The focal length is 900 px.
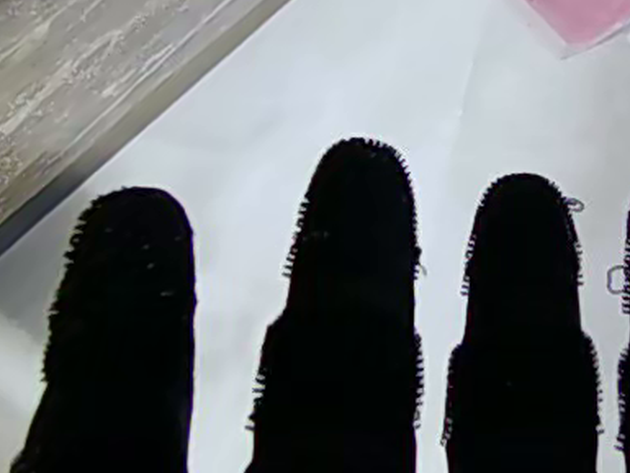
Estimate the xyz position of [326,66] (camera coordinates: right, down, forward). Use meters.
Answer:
(0.009, -0.118, 0.628)

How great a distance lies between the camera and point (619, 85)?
660 mm

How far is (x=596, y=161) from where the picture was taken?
0.65 metres

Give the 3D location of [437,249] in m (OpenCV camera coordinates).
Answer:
(0.086, 0.009, 0.623)

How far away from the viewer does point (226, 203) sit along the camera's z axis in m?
0.60

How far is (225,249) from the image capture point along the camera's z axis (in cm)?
59.9

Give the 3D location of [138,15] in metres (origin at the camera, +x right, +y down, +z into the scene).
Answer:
(-0.062, -0.081, 0.342)

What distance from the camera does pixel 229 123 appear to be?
23.96 inches

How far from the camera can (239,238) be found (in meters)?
0.60

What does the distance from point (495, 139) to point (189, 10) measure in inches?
12.00

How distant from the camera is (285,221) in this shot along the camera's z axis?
60.9 centimetres

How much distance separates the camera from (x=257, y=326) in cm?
59.8

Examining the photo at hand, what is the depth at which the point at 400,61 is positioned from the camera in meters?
0.64
